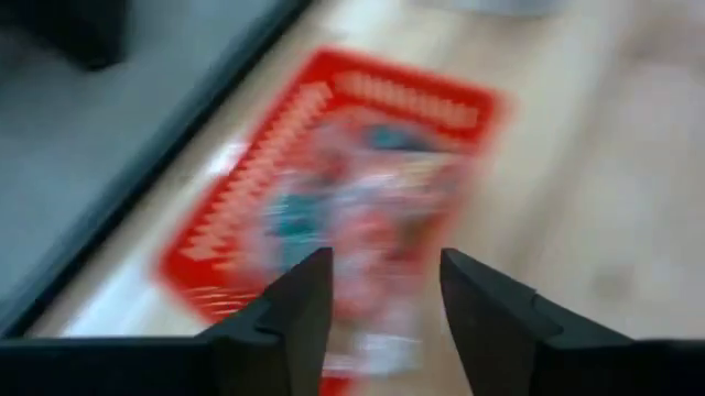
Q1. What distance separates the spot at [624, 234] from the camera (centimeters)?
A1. 17

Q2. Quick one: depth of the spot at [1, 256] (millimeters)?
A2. 1335

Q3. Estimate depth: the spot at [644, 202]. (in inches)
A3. 7

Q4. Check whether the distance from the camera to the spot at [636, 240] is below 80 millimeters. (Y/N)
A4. N

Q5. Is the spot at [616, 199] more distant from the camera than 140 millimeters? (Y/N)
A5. Y

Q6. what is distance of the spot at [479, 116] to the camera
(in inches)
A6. 7

